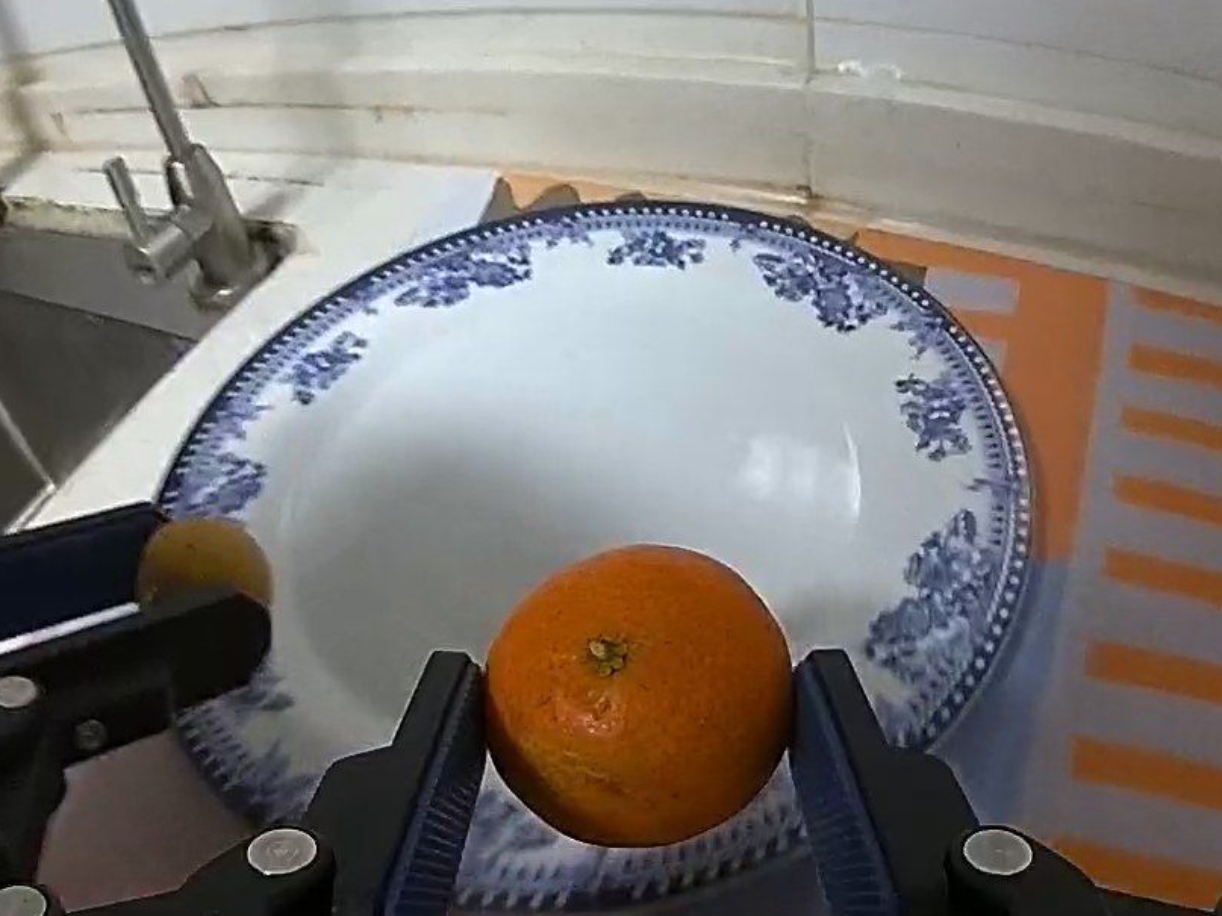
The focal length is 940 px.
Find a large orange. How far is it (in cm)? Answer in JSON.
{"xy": [642, 669], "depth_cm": 10.4}
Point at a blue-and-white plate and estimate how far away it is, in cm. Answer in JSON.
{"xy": [526, 397], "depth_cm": 25.0}
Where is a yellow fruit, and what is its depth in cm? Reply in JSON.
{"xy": [188, 554], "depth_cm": 15.0}
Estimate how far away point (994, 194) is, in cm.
27.9
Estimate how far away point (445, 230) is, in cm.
32.8
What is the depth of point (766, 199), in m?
0.316
